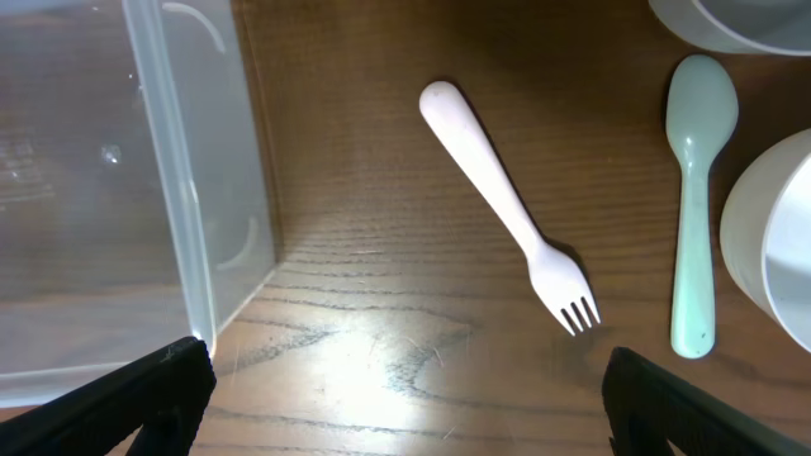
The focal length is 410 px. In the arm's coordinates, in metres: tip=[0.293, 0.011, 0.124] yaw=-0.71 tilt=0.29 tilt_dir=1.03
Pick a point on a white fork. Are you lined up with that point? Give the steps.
White fork: at (555, 274)
Going straight down, the gripper lands at: (415, 252)
Error right in the picture ≈ 0.076 m
Error up in the picture ≈ -0.009 m
Picture right, in the arm's axes = (cos(yaw), sin(yaw)) = (cos(-0.71), sin(-0.71)) = (0.758, -0.652)
Picture up, in the arm's axes = (-sin(yaw), cos(yaw)) = (0.652, 0.758)
Move = error right × picture right + error up × picture up = 0.076 × (0.758, -0.652) + (-0.009) × (0.652, 0.758) = (0.052, -0.056) m
Target = tip + move = (0.293, 0.011) + (0.052, -0.056) = (0.345, -0.045) m
Length of the move = √(0.052² + (-0.056)²) = 0.076 m
Lined up (within 0.02 m)? 0.076 ≥ 0.02, so no
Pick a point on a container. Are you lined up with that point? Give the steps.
Container: at (136, 238)
Going straight down, the gripper lands at: (415, 252)
Error right in the picture ≈ -0.164 m
Error up in the picture ≈ 0.005 m
Picture right, in the arm's axes = (cos(yaw), sin(yaw)) = (cos(-0.71), sin(-0.71)) = (0.758, -0.652)
Picture up, in the arm's axes = (-sin(yaw), cos(yaw)) = (0.652, 0.758)
Move = error right × picture right + error up × picture up = -0.164 × (0.758, -0.652) + 0.005 × (0.652, 0.758) = (-0.121, 0.111) m
Target = tip + move = (0.293, 0.011) + (-0.121, 0.111) = (0.172, 0.122) m
Length of the move = √((-0.121)² + 0.111²) = 0.164 m
Lined up (within 0.02 m)? 0.164 ≥ 0.02, so no
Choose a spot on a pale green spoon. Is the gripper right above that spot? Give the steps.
Pale green spoon: at (702, 100)
Going straight down, the gripper lands at: (415, 252)
Error right in the picture ≈ 0.142 m
Error up in the picture ≈ 0.081 m
Picture right, in the arm's axes = (cos(yaw), sin(yaw)) = (cos(-0.71), sin(-0.71)) = (0.758, -0.652)
Picture up, in the arm's axes = (-sin(yaw), cos(yaw)) = (0.652, 0.758)
Move = error right × picture right + error up × picture up = 0.142 × (0.758, -0.652) + 0.081 × (0.652, 0.758) = (0.160, -0.031) m
Target = tip + move = (0.293, 0.011) + (0.160, -0.031) = (0.453, -0.020) m
Length of the move = √(0.160² + (-0.031)²) = 0.163 m
Lined up (within 0.02 m)? 0.163 ≥ 0.02, so no
